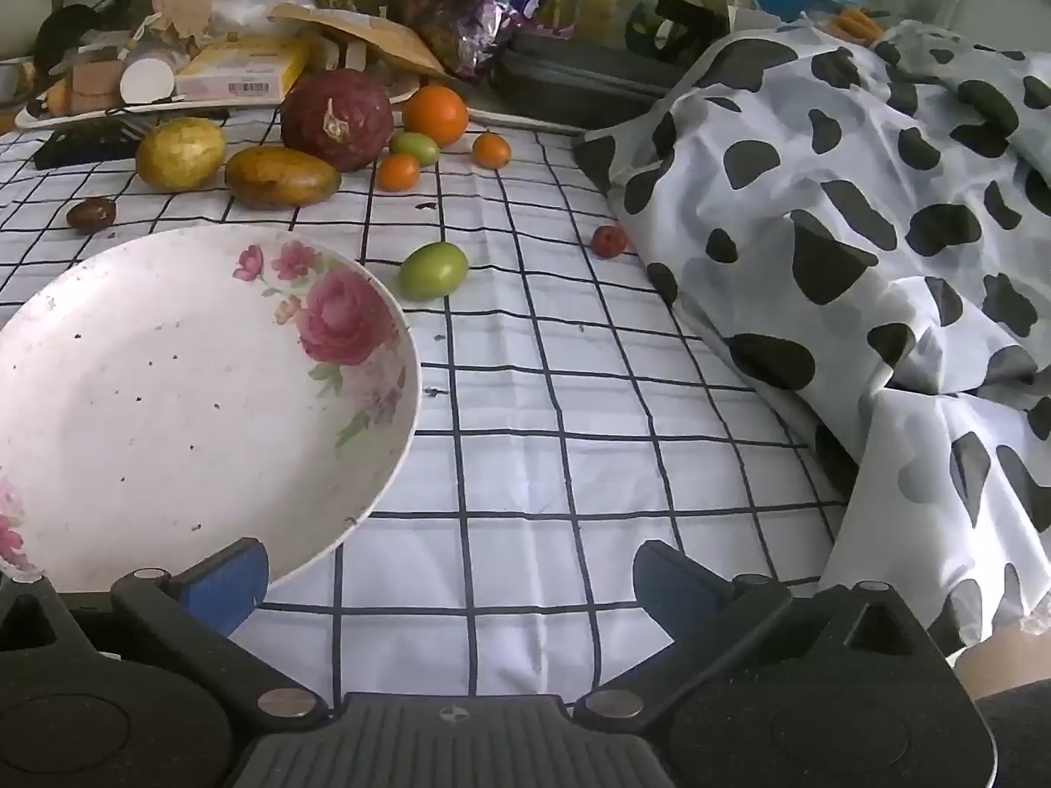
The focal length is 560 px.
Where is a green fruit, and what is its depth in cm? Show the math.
Pixel: (432, 272)
Edge pixels: (399, 283), (467, 260)
Apparent span = √((467 − 399)² + (283 − 260)²) = 72 px
Actual span ≈ 3.7 cm
Distance = focal length × actual span ÷ apparent span = 560 × 3.7 ÷ 72 = 28.8 cm
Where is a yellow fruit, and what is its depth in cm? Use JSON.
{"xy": [180, 154], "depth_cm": 30.1}
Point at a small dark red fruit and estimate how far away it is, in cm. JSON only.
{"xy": [610, 241], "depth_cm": 33.7}
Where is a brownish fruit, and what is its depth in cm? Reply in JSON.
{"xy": [263, 177], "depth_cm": 30.5}
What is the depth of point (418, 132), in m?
0.391
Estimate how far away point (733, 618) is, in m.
0.073
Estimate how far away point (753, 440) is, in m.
0.261
